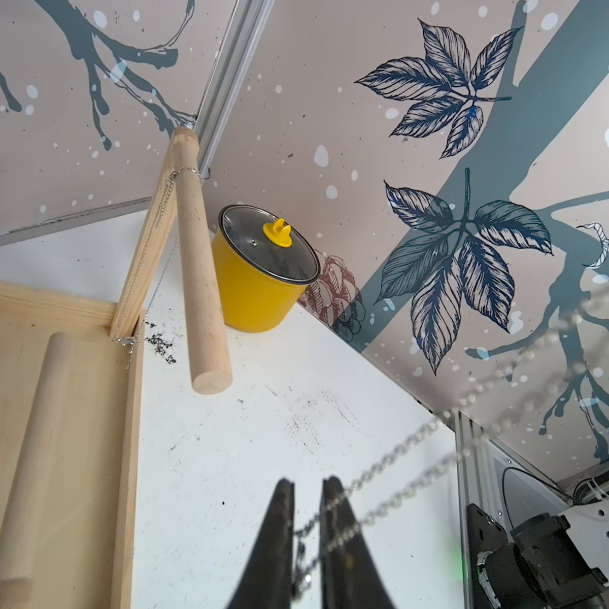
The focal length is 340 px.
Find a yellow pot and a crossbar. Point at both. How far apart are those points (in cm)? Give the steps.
Yellow pot: pixel (254, 295), depth ~ 48.8 cm
Crossbar: pixel (201, 275), depth ~ 18.2 cm
Offset in the image plane ~ 2.0 cm
Depth offset = 48.8 - 18.2 = 30.6 cm
Distance = sqrt(offset in the image plane**2 + depth offset**2) = sqrt(2.0**2 + 30.6**2) = 30.7 cm
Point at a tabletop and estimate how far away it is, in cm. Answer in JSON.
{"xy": [216, 475], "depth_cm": 36.9}
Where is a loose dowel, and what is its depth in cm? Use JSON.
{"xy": [33, 447], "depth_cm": 17.8}
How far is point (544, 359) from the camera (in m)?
0.62
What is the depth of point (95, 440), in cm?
32.9
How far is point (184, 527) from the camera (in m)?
0.32
